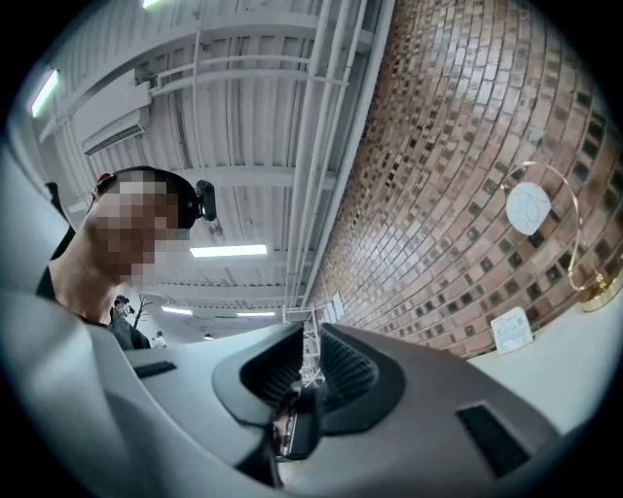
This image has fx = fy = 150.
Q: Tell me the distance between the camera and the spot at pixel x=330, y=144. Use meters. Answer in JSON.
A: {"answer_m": 1.2}
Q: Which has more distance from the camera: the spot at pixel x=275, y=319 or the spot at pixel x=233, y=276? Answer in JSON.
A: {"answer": "spot at pixel x=275, y=319"}
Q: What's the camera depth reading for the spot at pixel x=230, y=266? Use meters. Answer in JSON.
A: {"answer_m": 3.2}
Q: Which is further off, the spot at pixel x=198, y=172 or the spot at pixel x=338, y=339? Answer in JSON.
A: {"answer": "spot at pixel x=198, y=172"}
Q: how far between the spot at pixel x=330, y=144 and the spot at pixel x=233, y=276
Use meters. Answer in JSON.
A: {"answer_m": 3.5}
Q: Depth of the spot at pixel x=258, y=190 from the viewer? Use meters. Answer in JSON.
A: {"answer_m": 2.0}
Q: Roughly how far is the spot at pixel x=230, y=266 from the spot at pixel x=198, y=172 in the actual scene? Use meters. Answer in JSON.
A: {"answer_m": 2.2}
